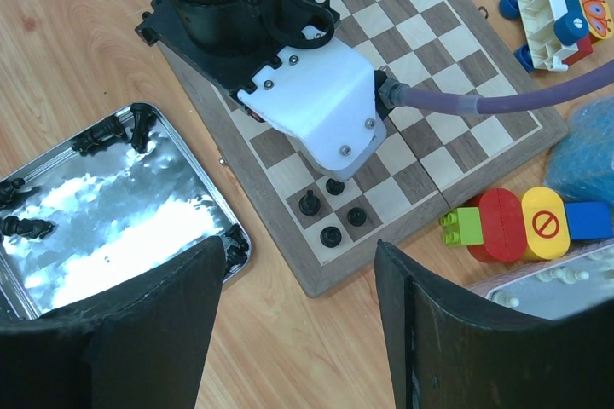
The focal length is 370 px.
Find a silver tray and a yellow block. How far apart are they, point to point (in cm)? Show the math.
Silver tray: at (134, 204), depth ≈ 32.5 cm
Yellow block: at (543, 204), depth ≈ 31.4 cm
Offset across the image ≈ 35.9 cm
Depth offset = 32.5 - 31.4 = 1.1 cm
Straight-line distance = √(offset across the image² + depth offset²) = √(35.9² + 1.1²) = 35.9 cm
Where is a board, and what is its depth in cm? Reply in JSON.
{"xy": [428, 40], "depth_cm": 34.9}
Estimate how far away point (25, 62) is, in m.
0.35
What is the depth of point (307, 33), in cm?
20.2
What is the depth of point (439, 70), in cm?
34.3
